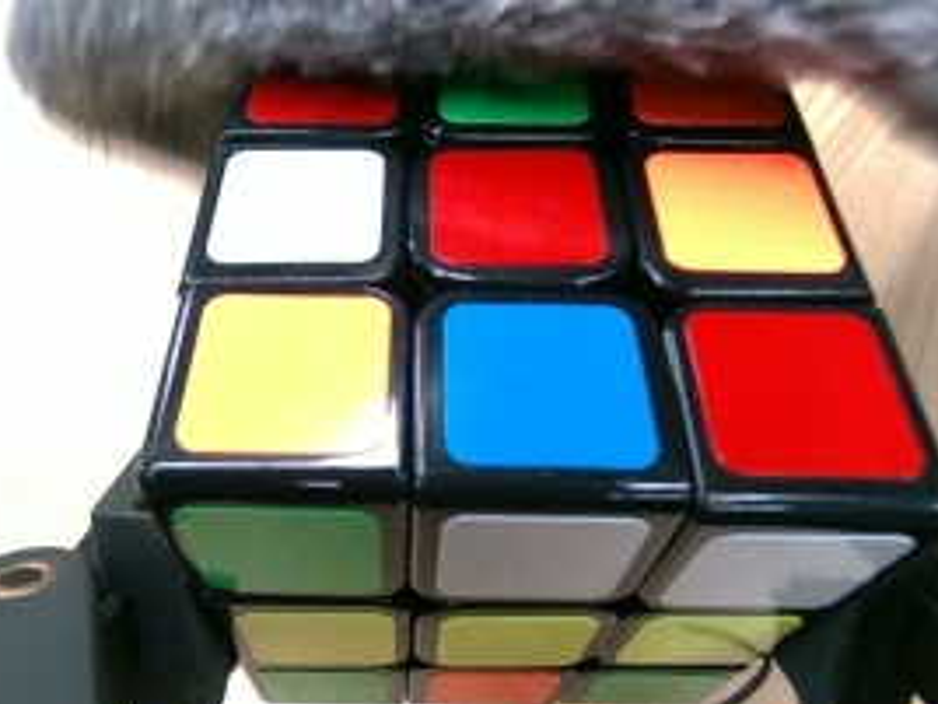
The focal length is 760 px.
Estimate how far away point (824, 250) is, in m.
0.074
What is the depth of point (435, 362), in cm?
6.7
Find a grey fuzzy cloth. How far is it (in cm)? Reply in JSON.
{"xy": [110, 50], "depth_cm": 10.4}
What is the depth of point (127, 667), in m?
0.076
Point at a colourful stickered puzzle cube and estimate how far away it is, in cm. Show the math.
Position in the image: (544, 457)
Endpoints: (162, 390), (908, 390)
Size in pixels = 908 - 162 = 746 px
Physical size ≈ 6.5 cm
Depth = focal length · physical size / size in pixels = 760 · 6.5 / 746 = 6.6 cm
